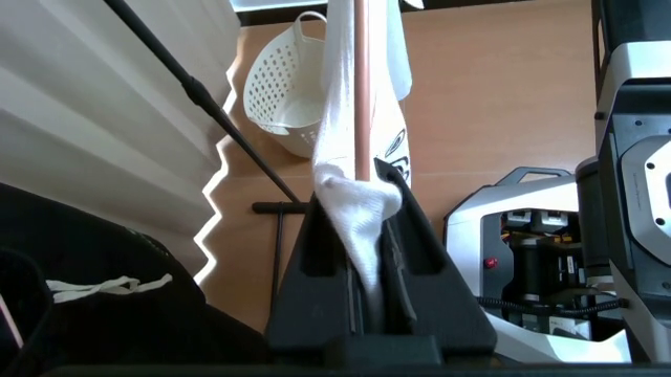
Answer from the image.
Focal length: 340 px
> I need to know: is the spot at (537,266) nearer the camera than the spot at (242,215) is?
yes
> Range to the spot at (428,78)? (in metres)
I'd say 1.46m.
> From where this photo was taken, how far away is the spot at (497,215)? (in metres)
1.01m, roughly.
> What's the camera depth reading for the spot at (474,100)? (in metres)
It's roughly 1.37m from the lens.
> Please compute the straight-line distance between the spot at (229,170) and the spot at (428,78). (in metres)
They're about 0.96m apart.
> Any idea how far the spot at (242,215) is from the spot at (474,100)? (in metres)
approx 1.07m
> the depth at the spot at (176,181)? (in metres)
1.19m from the camera.
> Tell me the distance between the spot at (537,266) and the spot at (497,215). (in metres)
Roughly 0.18m.
